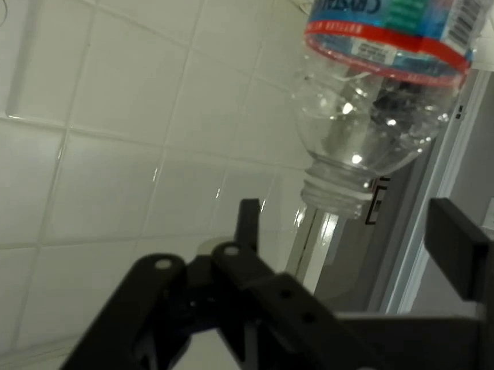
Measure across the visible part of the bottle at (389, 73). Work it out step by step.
Physical size ≈ 5.7 cm
Opposite edges: (304, 40), (455, 99)
Apparent size = √((455 - 304)² + (99 - 40)²) = 162 px
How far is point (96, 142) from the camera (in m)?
0.41
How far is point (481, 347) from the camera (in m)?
0.08
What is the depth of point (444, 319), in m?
0.10
